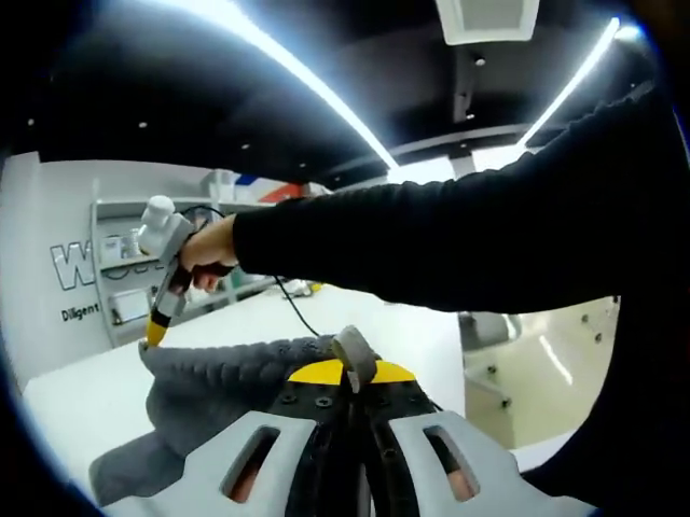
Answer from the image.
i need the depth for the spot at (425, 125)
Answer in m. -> 3.84 m.
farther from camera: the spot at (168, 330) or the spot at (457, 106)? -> The spot at (457, 106).
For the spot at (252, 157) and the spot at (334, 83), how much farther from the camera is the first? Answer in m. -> 1.00 m.
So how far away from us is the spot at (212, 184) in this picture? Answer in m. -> 2.30 m.
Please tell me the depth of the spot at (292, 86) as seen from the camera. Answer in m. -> 2.06 m.
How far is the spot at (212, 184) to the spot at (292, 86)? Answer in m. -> 1.50 m.
